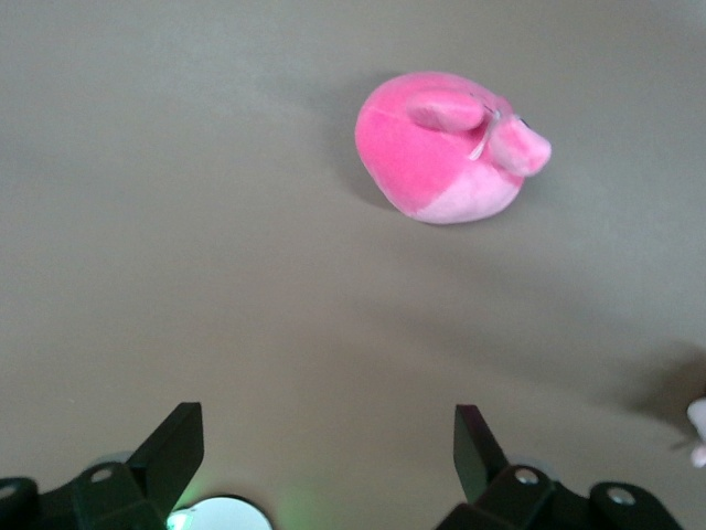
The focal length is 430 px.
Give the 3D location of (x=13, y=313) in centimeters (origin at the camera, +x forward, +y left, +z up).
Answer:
(58.3, 47.2, -6.0)

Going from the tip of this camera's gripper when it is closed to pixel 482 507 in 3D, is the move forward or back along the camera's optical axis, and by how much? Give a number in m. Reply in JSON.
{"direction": "back", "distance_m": 0.070}

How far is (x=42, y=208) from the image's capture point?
543 millimetres

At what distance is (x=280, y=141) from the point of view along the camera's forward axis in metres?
0.508

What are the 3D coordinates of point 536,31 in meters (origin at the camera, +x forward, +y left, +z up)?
(0.465, -0.198, 0.261)

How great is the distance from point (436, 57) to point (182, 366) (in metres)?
0.510

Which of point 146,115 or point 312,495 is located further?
point 312,495

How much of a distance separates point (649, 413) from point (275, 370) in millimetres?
514

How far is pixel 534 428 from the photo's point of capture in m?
0.590

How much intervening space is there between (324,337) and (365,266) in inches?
4.39

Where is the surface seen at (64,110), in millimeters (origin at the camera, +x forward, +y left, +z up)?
(511, 352, 191)

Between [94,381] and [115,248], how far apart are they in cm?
20.3

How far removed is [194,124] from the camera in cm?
50.8

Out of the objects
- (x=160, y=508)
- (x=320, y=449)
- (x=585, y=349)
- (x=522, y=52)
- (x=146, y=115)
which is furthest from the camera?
(x=320, y=449)

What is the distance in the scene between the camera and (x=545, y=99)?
0.482 m

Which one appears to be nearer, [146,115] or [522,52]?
[522,52]

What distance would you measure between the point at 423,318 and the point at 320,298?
136mm

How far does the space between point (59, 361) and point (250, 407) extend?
0.279 meters

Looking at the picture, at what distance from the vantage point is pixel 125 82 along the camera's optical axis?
1.637ft

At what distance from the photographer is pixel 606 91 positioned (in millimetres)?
477

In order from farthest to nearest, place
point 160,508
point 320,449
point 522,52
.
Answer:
1. point 320,449
2. point 522,52
3. point 160,508

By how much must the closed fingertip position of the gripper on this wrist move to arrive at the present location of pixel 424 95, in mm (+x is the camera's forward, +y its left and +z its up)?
(160, -62, 195)

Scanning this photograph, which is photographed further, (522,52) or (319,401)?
(319,401)

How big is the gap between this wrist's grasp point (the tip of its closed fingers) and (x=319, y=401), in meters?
0.449

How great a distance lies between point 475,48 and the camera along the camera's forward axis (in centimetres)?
47.2

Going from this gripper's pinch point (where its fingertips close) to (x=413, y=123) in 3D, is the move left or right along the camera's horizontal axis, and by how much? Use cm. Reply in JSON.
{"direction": "right", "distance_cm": 5.9}

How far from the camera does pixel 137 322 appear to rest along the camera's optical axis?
1.896 feet
